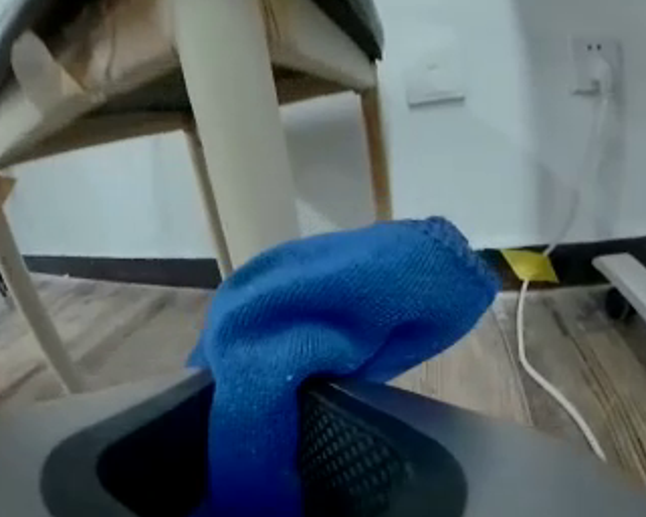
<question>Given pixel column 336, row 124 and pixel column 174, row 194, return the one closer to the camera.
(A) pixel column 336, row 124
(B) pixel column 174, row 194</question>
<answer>(A) pixel column 336, row 124</answer>
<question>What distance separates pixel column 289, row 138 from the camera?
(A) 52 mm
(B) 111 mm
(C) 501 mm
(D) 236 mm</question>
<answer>(C) 501 mm</answer>
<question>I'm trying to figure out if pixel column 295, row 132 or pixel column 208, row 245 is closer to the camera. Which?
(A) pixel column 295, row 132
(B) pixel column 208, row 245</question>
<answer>(A) pixel column 295, row 132</answer>
